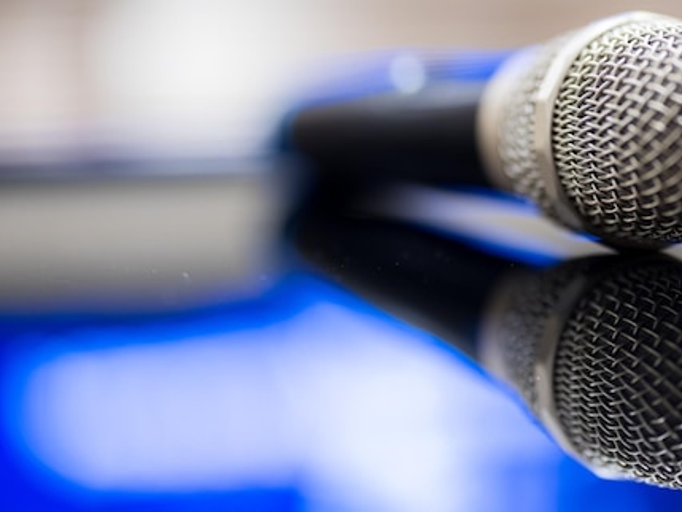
**Question:** I'd like the distance from the camera to the microphone handle at pixel (396, 135).
**Answer:** 0.420 m

